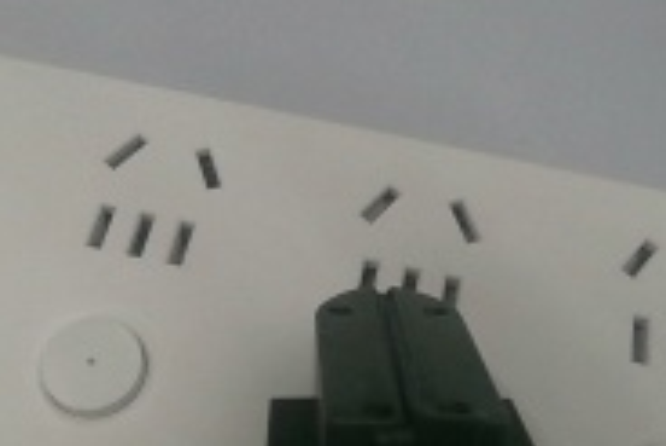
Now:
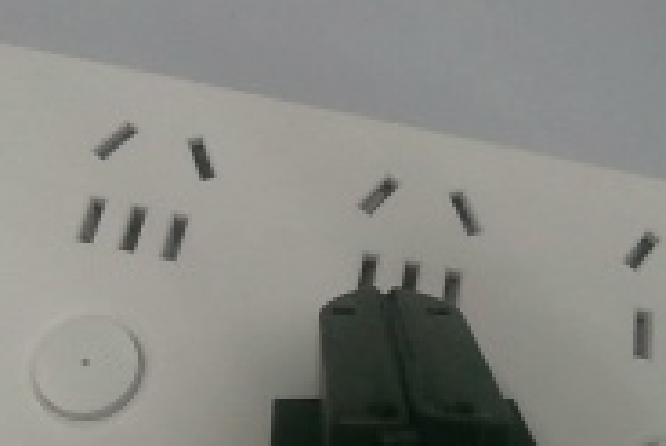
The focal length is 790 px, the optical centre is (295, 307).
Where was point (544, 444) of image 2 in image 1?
[541, 444]
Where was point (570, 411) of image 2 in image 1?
[567, 413]
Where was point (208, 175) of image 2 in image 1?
[214, 185]
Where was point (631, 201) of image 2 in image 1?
[630, 210]
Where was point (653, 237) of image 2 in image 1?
[651, 245]
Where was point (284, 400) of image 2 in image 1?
[280, 400]
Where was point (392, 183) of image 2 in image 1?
[393, 192]
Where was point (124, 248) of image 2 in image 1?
[132, 253]
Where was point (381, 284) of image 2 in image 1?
[380, 285]
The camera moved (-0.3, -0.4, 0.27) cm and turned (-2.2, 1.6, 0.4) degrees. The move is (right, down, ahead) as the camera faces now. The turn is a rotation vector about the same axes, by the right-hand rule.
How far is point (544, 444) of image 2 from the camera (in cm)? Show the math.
Match in image 1: (541, 444)
Lens distortion: small
Corrected for the turn = (541, 444) rotated by (2.2, -1.6, -0.4) degrees = (516, 410)
Parallax in y = 410 - 444 = -34 px
Pixels from centre = 410 - 307 = 103 px
Depth = (focal length × move down - pixels from centre × move ahead) / parallax = (790 × (-0.4) - 103 × 0.27) / (-34) = (-316 - 27.81) / (-34) = -343.81 / (-34) = 10.1 cm
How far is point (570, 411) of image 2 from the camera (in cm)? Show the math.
Match in image 1: (567, 413)
Lens distortion: small
Corrected for the turn = (567, 413) rotated by (2.2, -1.6, -0.4) degrees = (542, 380)
Parallax in y = 380 - 411 = -31 px
Pixels from centre = 380 - 307 = 73 px
Depth = (focal length × move down - pixels from centre × move ahead) / parallax = (790 × (-0.4) - 73 × 0.27) / (-31) = (-316 - 19.71) / (-31) = -335.71 / (-31) = 10.8 cm
